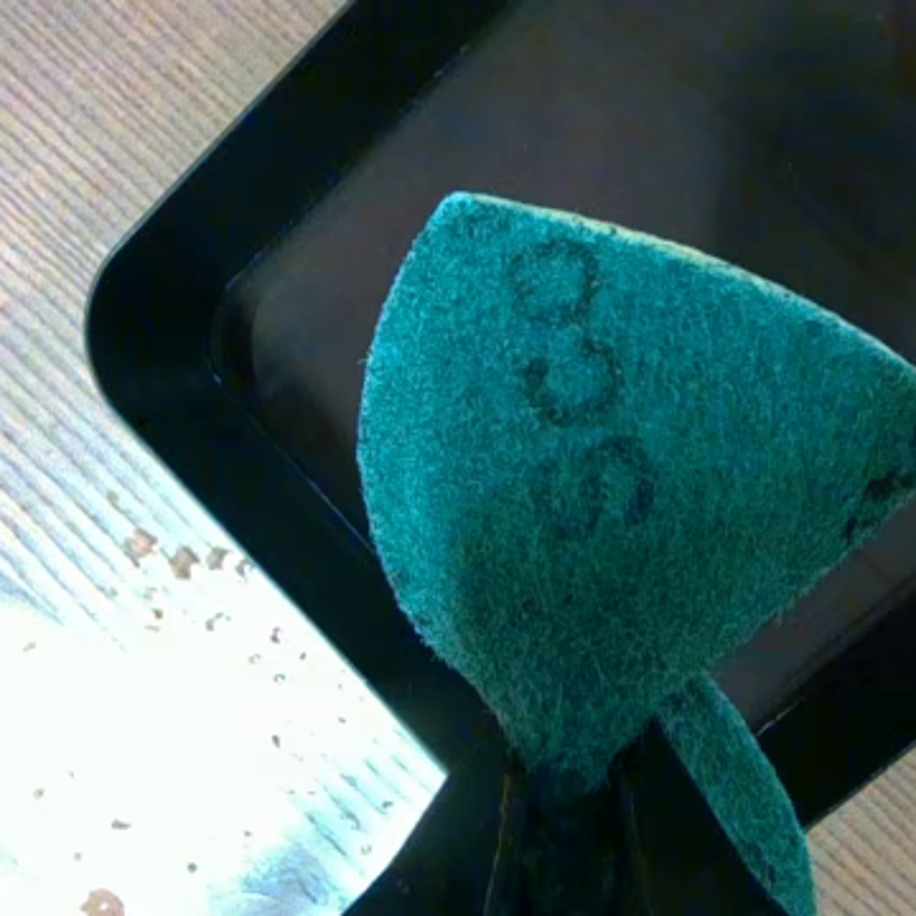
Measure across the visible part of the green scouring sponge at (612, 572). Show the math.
Real span ≈ 5.1 cm
Opposite edges: (534, 770), (732, 268)
Span in the image = √((732 − 534)² + (770 − 268)²) = 540 px
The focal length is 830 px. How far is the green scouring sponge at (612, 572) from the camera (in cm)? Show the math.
Depth = focal length × real span ÷ span in the image = 830 × 5.1 ÷ 540 = 7.8 cm
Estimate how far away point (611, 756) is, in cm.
7.9
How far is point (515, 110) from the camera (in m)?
0.198
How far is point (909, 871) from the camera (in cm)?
21.4
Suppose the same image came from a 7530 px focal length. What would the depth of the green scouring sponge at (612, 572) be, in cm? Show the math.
Depth = focal length × real span ÷ span in the image = 7530 × 5.1 ÷ 540 = 71.1 cm
